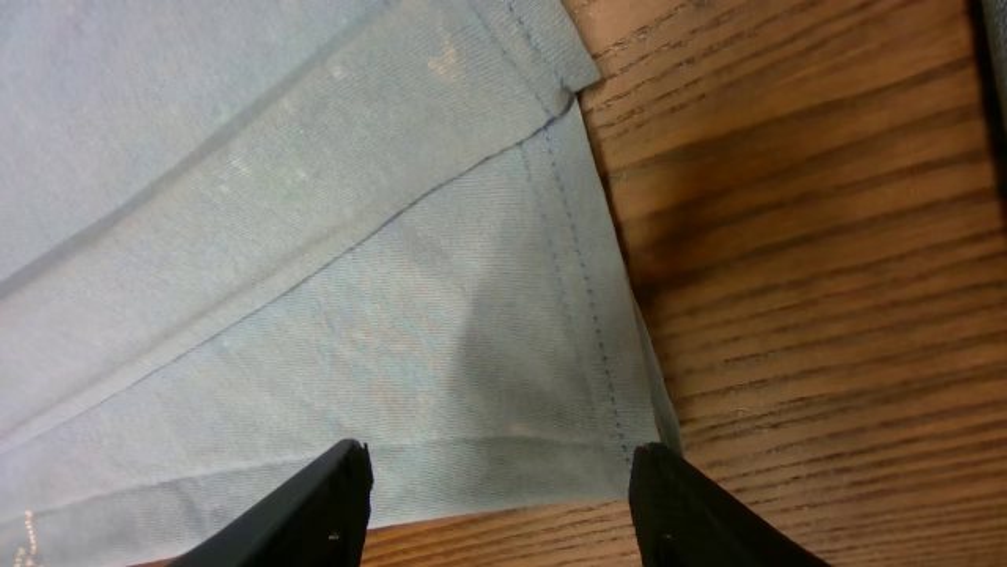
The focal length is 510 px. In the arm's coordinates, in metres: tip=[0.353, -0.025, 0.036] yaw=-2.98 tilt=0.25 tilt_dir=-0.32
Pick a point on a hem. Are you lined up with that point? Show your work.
Hem: at (582, 254)
Spot straight below the gripper: (535, 363)
Gap right in the picture ≈ 0.011 m
Gap up in the picture ≈ 0.031 m
Picture right, in the arm's axes = (cos(yaw), sin(yaw)) = (cos(-2.98), sin(-2.98)) = (-0.987, -0.161)
Picture up, in the arm's axes = (-sin(yaw), cos(yaw)) = (0.161, -0.987)
Move = gap right × picture right + gap up × picture up = 0.011 × (-0.987, -0.161) + 0.031 × (0.161, -0.987) = (-0.006, -0.032) m
New position = tip + move = (0.353, -0.025) + (-0.006, -0.032) = (0.347, -0.057) m
Distance to move = √((-0.006)² + (-0.032)²) = 0.033 m
Lined up (within 0.02 m)? 0.033 ≥ 0.02, so no
